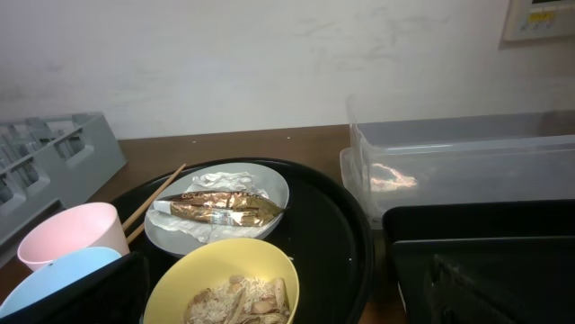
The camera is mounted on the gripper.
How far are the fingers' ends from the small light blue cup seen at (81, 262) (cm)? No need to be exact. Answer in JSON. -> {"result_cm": 21}
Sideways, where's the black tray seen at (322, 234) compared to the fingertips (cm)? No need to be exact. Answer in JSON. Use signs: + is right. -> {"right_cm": 4}
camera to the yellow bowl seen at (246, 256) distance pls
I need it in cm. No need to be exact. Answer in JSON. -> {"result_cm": 28}
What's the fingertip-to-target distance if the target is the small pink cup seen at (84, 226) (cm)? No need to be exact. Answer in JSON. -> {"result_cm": 27}
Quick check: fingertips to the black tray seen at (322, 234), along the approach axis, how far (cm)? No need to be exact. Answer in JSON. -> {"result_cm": 20}
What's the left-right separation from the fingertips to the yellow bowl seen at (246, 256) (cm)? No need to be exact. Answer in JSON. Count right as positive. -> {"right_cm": -4}
